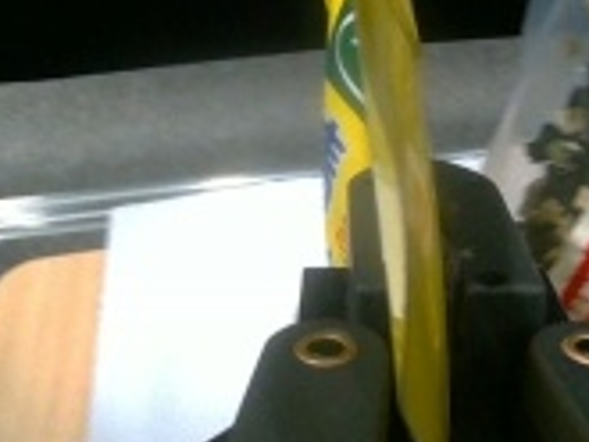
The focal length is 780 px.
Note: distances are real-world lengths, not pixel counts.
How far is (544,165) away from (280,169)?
3.754 feet

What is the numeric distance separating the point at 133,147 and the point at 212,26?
0.279m

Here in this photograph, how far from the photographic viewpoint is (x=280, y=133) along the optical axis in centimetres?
140.3

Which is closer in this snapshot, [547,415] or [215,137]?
[547,415]

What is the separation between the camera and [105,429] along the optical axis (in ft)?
1.101

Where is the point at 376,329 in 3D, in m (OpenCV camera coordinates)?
(0.008, 0.011, 0.079)

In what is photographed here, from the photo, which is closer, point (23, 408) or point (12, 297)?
point (23, 408)

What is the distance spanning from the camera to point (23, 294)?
0.423m

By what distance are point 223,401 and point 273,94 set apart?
3.879 feet

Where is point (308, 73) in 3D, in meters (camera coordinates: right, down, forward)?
(0.029, -0.289, 1.503)

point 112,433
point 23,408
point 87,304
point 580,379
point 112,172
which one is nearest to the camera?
point 580,379

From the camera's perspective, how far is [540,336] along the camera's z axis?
73mm

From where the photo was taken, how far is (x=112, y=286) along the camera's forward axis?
1.268 ft

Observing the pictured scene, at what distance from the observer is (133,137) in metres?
1.447

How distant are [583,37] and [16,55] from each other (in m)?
1.272

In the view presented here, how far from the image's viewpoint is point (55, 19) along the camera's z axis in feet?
4.139

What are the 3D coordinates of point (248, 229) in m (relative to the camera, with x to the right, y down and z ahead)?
(-0.023, 0.004, 0.399)

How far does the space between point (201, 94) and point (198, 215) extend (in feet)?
3.702

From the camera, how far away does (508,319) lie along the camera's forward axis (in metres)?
0.078

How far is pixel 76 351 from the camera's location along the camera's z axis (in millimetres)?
389

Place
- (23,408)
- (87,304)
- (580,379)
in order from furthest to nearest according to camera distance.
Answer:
1. (87,304)
2. (23,408)
3. (580,379)

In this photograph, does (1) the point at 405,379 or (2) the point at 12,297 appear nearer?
(1) the point at 405,379

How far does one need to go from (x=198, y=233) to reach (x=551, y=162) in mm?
232
